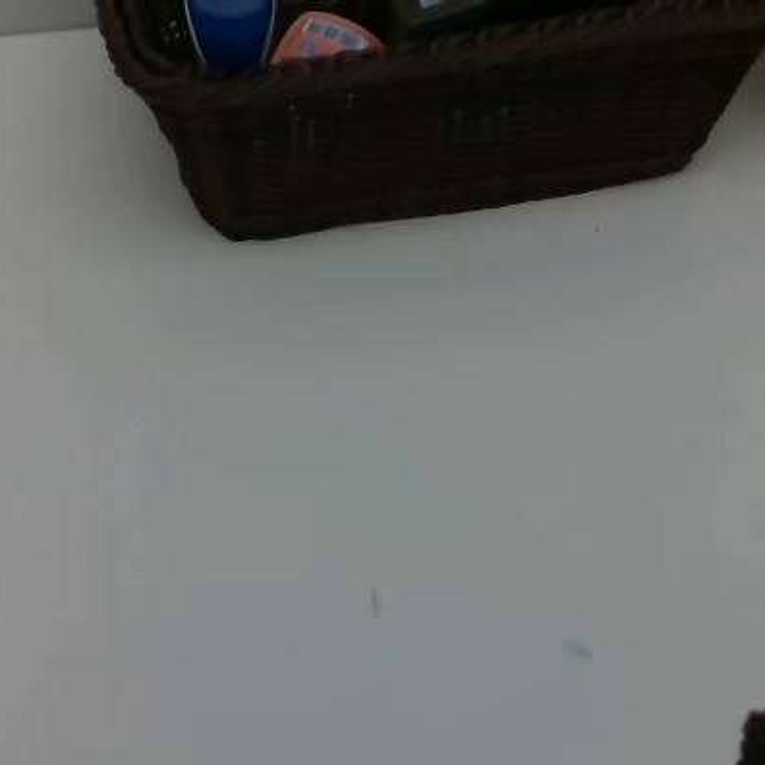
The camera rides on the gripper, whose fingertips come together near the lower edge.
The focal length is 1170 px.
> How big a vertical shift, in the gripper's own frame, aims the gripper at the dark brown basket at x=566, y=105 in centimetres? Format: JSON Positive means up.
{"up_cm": 2.7}
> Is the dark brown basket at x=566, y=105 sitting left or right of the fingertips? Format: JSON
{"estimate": "right"}
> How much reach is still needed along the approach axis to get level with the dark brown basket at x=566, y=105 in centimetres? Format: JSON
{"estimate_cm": 37.9}
